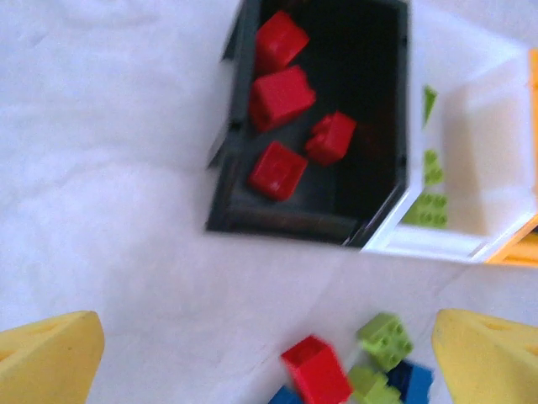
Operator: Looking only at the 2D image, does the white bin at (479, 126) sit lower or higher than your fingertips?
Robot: higher
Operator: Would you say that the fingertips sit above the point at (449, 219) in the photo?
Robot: no
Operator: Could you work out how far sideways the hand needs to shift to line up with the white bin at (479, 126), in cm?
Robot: 19.6 centimeters right
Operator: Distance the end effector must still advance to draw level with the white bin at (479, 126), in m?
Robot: 0.229 meters
